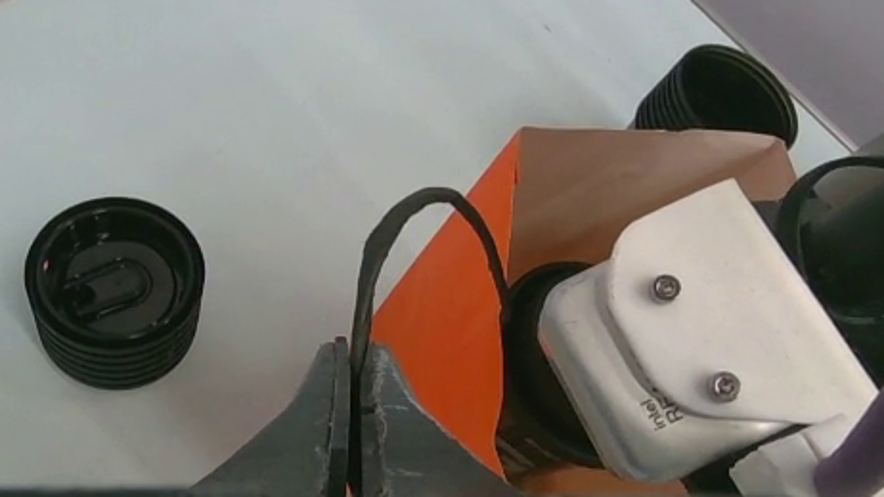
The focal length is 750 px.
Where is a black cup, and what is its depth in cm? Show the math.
Position in the image: (716, 90)
Edges: (658, 85), (791, 100)
Span in pixels = √((791 − 658)² + (100 − 85)²) = 134 px
Real span ≈ 9.2 cm
Depth = focal length × real span / span in pixels = 750 × 9.2 / 134 = 51.5 cm
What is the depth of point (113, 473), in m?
0.417
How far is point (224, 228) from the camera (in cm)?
49.8
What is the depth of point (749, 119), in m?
0.514
